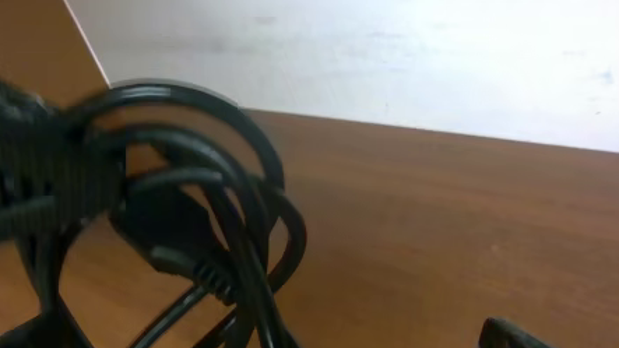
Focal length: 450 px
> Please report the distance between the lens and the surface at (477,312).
The depth is 43.4cm.
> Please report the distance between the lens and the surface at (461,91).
The depth is 61.6cm.
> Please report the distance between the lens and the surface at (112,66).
The depth is 101.0cm.
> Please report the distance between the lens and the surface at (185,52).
The depth is 85.3cm.
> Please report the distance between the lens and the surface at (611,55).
The depth is 50.4cm.
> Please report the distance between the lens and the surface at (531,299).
The depth is 43.3cm.
